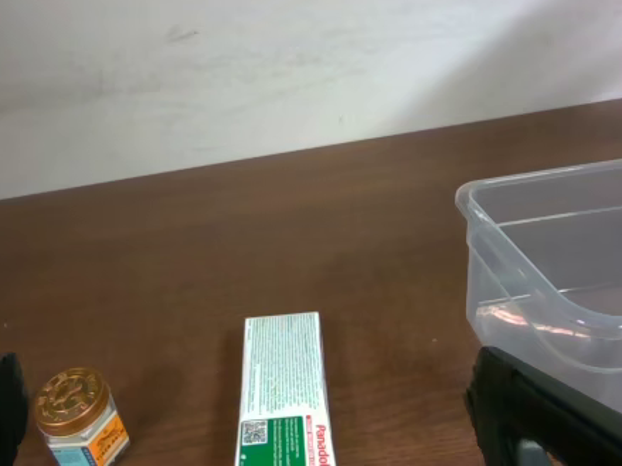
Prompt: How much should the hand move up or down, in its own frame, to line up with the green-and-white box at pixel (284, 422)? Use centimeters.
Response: down 13.5cm

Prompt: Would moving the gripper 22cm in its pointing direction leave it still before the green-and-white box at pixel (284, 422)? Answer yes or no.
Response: no

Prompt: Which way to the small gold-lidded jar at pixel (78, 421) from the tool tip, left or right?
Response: left

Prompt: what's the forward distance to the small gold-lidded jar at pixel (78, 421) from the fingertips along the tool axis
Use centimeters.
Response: roughly 9.5cm

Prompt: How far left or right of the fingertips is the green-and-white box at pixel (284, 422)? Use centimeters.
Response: right 1.7cm

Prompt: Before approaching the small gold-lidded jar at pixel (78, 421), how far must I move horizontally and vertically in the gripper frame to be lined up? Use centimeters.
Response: left 9.0cm, down 13.0cm

